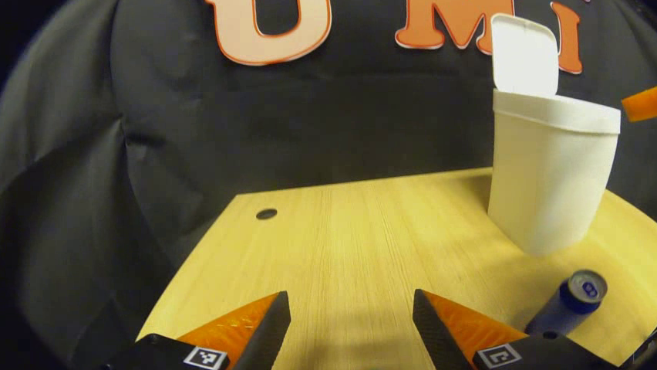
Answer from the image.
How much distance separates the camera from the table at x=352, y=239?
~425mm
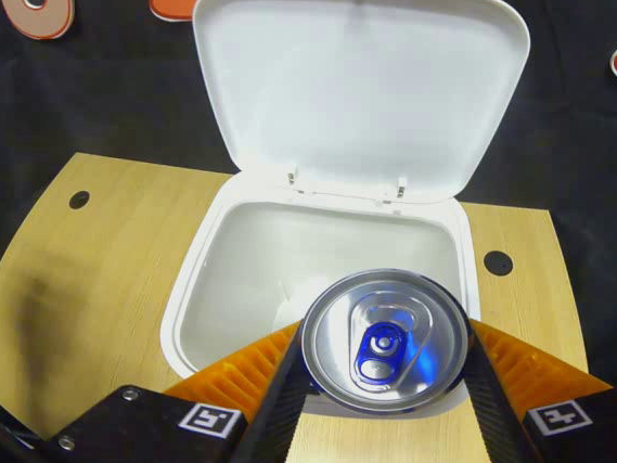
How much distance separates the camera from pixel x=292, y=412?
~106mm
